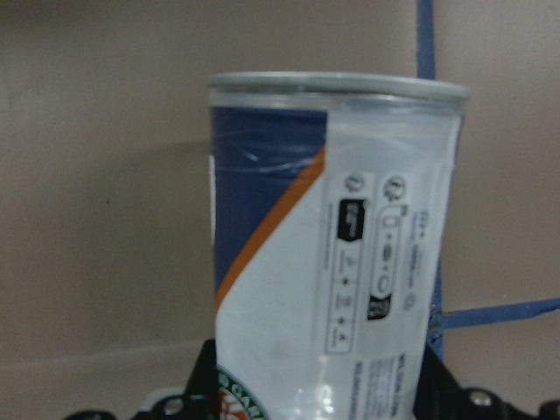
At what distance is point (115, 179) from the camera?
0.612 ft

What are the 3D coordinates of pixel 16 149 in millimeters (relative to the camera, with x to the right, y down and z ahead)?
(-118, -26, 177)

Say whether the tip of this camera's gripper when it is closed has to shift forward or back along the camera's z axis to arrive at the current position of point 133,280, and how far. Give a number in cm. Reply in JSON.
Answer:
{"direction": "forward", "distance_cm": 3.2}

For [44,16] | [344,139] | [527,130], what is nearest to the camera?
[344,139]

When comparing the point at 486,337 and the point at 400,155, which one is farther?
the point at 486,337

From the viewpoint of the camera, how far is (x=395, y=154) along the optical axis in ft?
0.332

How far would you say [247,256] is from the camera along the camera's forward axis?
109 millimetres

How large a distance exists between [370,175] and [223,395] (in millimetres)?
80

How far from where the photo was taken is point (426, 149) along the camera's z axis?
0.108 meters

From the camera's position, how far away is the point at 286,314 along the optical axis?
0.354 ft

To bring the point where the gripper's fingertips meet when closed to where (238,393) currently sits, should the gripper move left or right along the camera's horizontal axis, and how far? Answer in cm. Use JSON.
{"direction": "left", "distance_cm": 2.5}

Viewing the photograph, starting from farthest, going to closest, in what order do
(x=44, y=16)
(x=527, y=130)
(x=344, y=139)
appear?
(x=527, y=130) > (x=44, y=16) > (x=344, y=139)

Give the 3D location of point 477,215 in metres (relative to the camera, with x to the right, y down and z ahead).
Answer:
(0.108, 0.005, 0.227)

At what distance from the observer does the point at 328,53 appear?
201 millimetres

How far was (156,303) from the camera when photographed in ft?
0.640

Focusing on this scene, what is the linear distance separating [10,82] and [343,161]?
160mm

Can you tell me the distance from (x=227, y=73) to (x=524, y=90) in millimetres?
165

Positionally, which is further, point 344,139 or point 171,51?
point 171,51

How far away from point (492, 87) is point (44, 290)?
0.820ft

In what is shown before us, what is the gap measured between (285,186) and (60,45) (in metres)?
0.141

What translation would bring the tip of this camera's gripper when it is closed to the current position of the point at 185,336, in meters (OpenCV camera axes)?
(-0.060, 0.004, 0.040)

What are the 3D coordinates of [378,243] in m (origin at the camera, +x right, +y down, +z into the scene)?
(0.024, 0.009, 0.105)

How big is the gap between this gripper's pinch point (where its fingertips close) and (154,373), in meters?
0.087

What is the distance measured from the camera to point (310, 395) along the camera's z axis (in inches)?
4.41

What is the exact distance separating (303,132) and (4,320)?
0.561 ft

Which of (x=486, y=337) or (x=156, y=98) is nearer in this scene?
(x=156, y=98)

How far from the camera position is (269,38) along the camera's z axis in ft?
0.640
